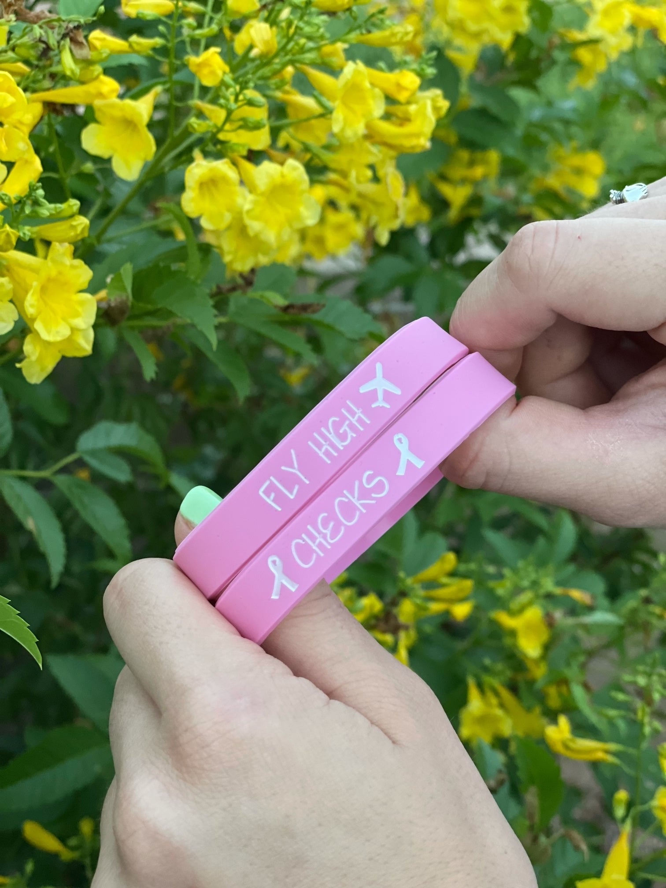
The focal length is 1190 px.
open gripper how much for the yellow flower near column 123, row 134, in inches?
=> approximately 1.3 in
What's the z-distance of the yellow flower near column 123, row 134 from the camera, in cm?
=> approximately 49.3 cm
